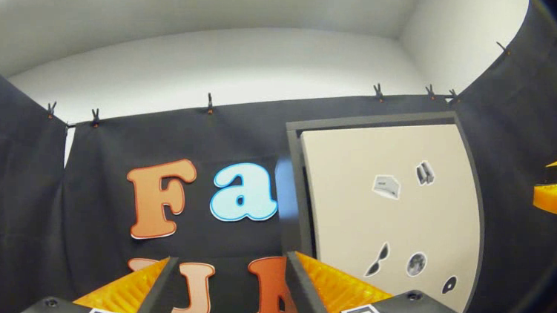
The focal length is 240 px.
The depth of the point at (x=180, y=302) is 610 millimetres.
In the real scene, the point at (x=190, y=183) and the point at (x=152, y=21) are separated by 2072 millimetres, point to point.
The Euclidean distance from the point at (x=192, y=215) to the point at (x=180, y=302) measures 371 millimetres.
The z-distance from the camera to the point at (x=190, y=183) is 803 millimetres.
